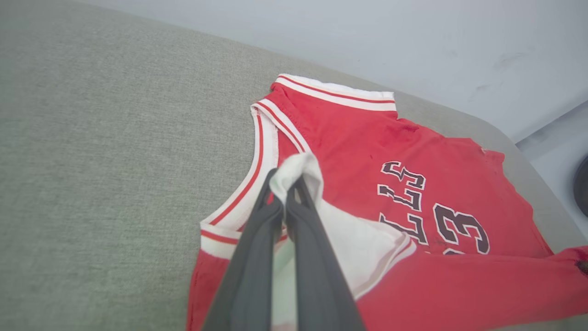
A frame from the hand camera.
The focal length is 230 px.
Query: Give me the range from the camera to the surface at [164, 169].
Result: 177 millimetres from the camera.
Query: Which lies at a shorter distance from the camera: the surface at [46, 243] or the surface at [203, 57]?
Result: The nearer one is the surface at [46, 243].
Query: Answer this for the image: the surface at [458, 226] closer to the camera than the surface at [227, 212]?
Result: no
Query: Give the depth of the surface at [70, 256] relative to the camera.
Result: Its depth is about 126 millimetres.
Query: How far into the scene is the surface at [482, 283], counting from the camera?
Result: About 205 millimetres from the camera.
